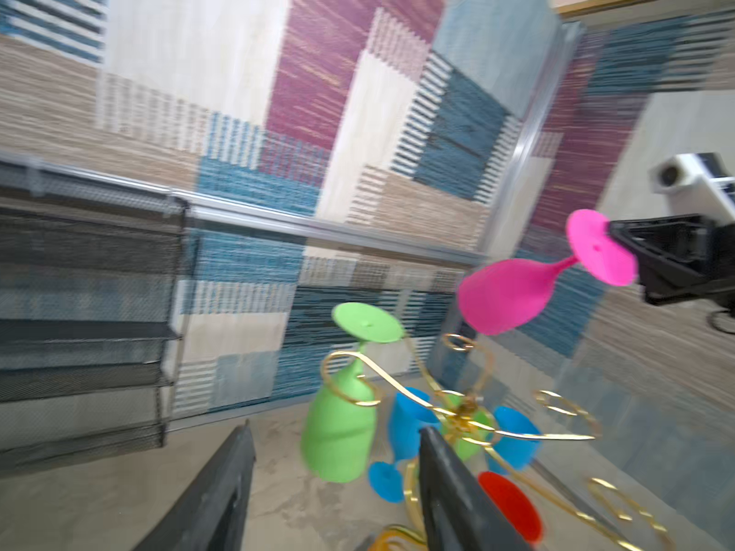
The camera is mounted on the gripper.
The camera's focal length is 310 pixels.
(1) What depth would a depth sensor at the camera report for the spot at pixel 621,92? Measure in metres.
Solution: Close to 0.734 m.
(2) Quick one: depth of the spot at pixel 268,491? Measure in metres.
Solution: It's about 0.486 m away.
(3) Estimate the camera's range to the spot at pixel 401,53. Measure in metres.
Solution: Its depth is about 0.543 m.
(4) Roughly how far is the spot at pixel 37,215 from the spot at pixel 621,92 in the actual scene? Measure in metres.
Solution: The distance is about 1.066 m.
